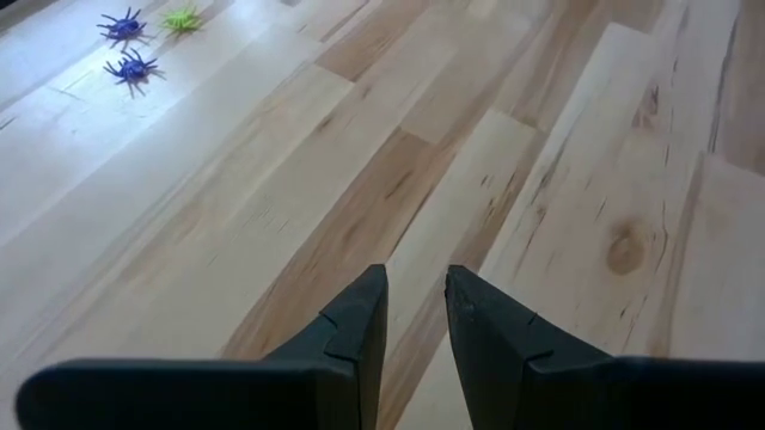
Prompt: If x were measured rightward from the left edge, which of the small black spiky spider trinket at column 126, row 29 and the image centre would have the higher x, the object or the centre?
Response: the centre

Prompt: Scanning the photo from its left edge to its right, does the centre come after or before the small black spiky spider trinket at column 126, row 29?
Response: after

